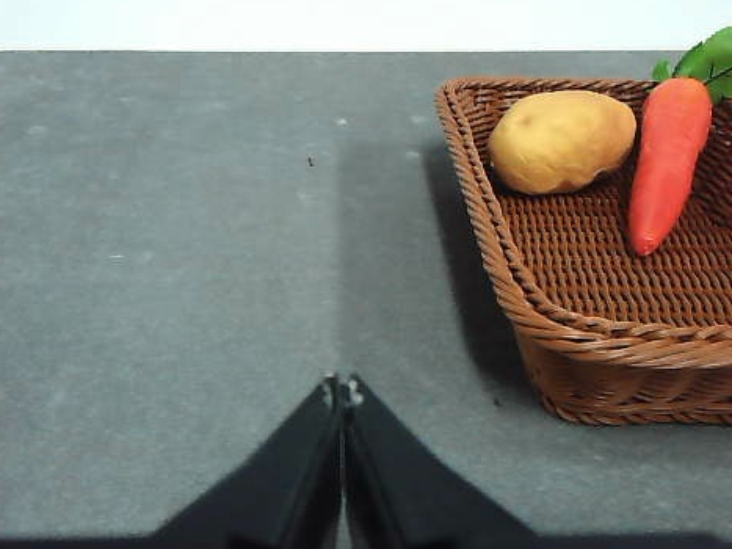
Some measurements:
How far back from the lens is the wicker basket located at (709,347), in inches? 9.6
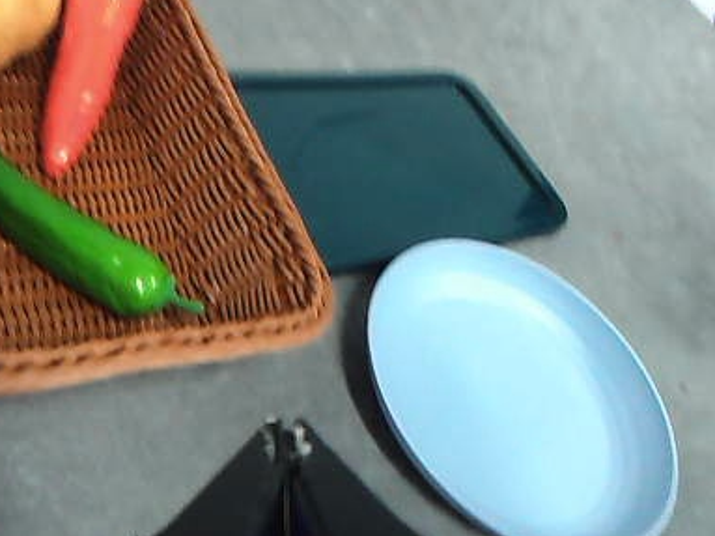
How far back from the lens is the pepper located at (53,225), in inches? 14.5
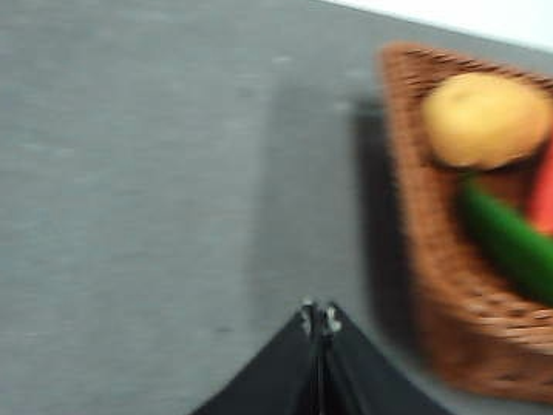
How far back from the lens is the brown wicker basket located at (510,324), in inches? 9.8
